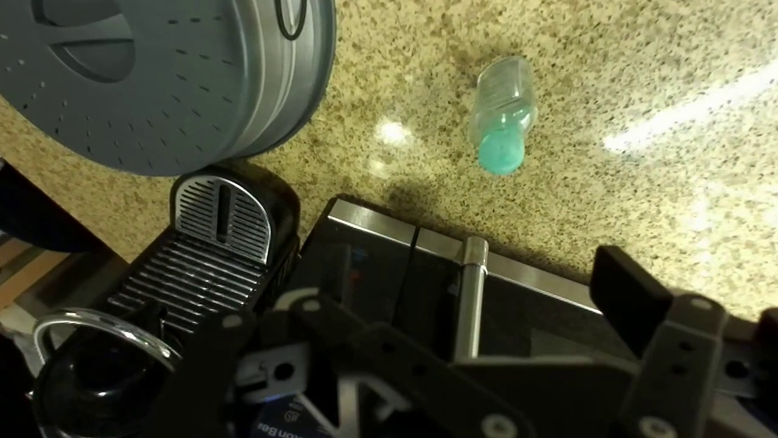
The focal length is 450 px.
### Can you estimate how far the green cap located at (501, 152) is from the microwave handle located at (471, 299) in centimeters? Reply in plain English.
I'd say 10.8 cm.

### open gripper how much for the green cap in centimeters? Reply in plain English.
2.2 cm, roughly.

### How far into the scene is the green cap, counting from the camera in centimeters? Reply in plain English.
Its depth is about 22.2 cm.

